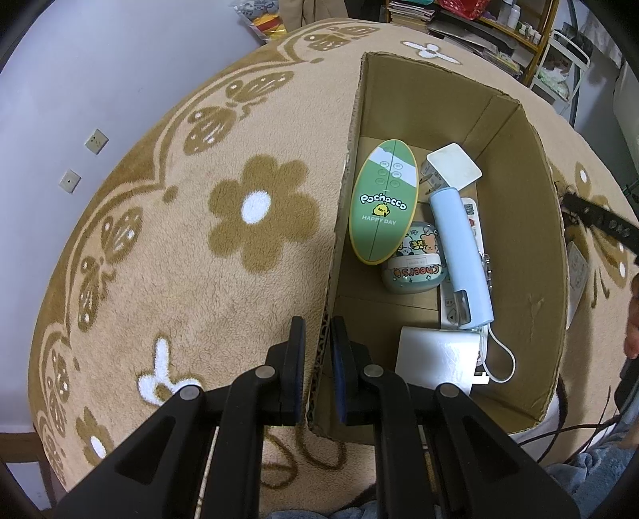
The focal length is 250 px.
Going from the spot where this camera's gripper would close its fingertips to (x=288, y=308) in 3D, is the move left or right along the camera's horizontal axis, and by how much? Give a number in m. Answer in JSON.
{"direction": "left", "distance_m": 0.022}

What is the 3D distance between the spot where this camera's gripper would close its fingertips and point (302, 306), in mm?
71

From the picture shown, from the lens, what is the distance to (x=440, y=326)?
0.607 ft

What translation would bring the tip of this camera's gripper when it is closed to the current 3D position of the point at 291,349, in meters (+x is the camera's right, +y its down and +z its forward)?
(-0.010, 0.000, -0.038)

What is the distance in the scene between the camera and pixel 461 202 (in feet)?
0.552

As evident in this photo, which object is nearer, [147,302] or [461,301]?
[461,301]

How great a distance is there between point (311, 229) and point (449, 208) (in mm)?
118

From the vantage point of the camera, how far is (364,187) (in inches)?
7.83

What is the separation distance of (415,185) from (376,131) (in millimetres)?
75

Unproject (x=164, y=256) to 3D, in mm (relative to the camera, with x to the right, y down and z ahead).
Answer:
(-161, -4, 226)

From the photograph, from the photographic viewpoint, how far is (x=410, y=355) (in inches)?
6.25

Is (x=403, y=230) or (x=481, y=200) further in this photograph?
(x=481, y=200)

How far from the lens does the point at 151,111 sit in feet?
1.095

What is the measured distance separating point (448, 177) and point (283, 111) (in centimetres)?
20.8

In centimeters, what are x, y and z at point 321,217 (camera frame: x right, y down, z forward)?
(0.5, -3.9, 22.0)

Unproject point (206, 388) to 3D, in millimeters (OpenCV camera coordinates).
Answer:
(-100, 117, 187)

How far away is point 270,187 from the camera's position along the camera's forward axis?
9.20 inches

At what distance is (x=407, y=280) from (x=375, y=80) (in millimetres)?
164

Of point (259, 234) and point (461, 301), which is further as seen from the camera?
point (259, 234)

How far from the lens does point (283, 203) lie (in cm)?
22.7

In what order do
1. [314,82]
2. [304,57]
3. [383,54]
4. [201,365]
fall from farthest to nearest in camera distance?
1. [304,57]
2. [314,82]
3. [201,365]
4. [383,54]

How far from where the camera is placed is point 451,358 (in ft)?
0.477

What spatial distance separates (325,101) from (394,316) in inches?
10.24

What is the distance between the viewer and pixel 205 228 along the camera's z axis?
22.9 cm

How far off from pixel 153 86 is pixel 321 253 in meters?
0.455

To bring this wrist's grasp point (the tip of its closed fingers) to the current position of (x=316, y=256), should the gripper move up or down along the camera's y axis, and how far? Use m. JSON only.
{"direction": "up", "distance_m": 0.038}

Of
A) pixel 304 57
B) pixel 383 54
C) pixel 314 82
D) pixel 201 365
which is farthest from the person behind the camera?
pixel 304 57
